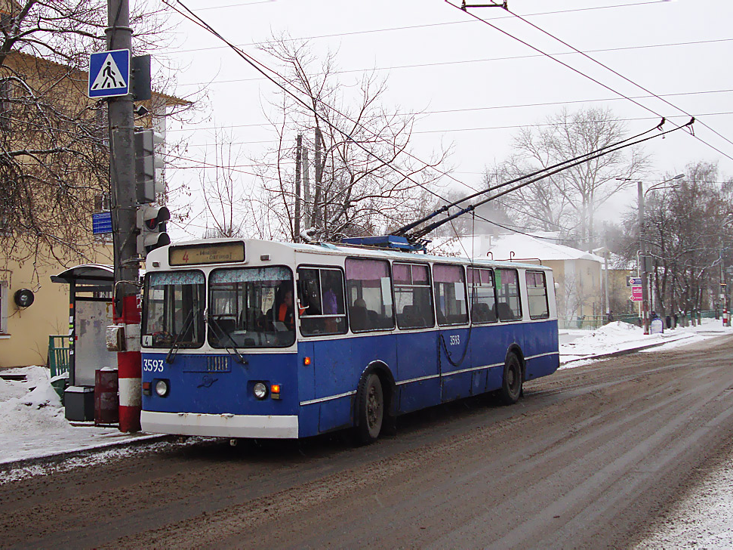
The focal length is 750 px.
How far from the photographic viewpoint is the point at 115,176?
10292 millimetres

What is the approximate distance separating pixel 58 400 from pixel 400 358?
5369mm

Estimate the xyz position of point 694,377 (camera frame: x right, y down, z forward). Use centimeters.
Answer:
(811, 253, 1864)

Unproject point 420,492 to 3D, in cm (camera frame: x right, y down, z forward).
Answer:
(52, 209, 724)

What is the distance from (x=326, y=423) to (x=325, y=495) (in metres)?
1.90

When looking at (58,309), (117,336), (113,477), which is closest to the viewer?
(113,477)

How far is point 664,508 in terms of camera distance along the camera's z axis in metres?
6.71

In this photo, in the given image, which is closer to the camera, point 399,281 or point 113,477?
point 113,477

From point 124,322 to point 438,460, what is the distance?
15.0 ft

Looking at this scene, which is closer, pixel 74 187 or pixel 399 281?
pixel 399 281

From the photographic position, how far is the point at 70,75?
13.8m

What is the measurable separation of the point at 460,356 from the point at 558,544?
22.8 feet

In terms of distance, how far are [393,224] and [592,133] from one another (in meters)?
42.7

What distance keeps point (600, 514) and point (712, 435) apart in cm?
474

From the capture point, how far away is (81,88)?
1419 cm

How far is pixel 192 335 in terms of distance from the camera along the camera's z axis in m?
9.13

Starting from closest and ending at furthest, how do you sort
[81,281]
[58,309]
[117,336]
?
[117,336]
[81,281]
[58,309]

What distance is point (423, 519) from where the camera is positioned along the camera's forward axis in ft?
20.7

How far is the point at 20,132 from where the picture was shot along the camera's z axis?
43.8ft

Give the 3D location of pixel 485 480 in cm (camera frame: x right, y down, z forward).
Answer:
(122, 211, 777)

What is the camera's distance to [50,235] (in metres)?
13.9

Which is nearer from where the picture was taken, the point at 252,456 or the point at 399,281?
the point at 252,456

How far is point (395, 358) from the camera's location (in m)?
10.6
